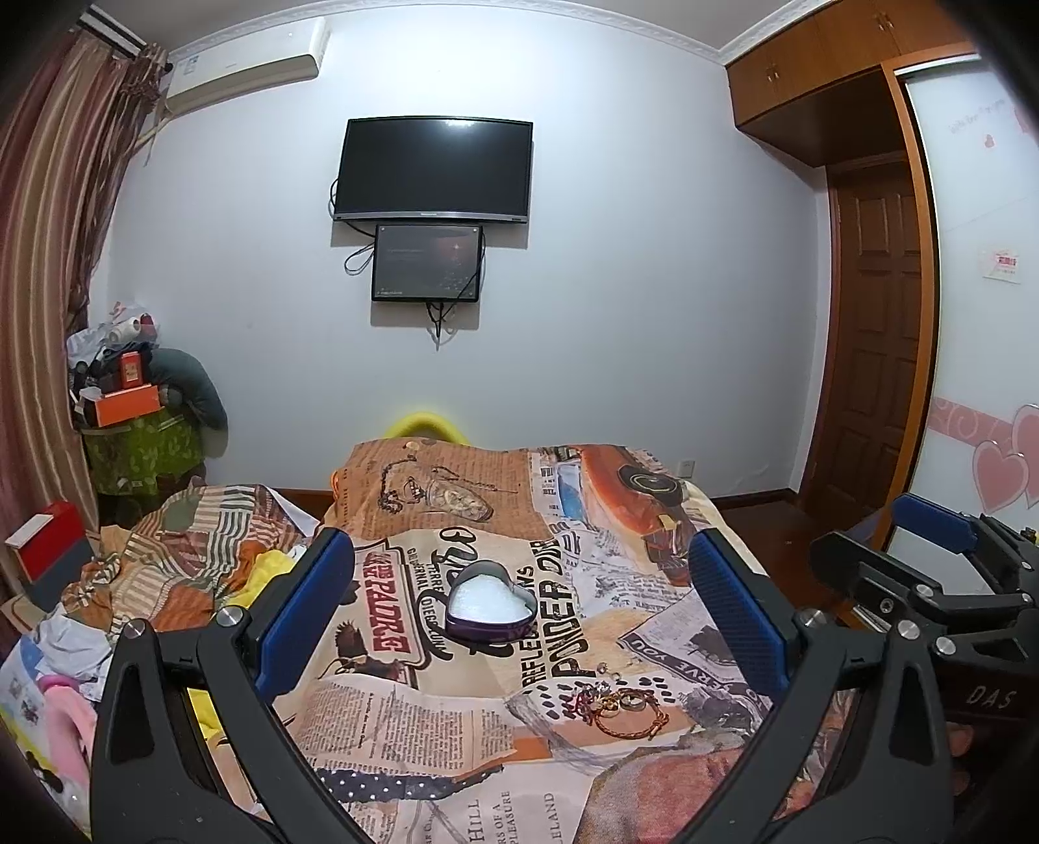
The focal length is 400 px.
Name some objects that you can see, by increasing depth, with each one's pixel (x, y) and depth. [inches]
- purple heart-shaped box: [476, 612], 15.6 in
- black flat-screen television: [475, 169], 50.1 in
- small black monitor: [414, 262], 52.3 in

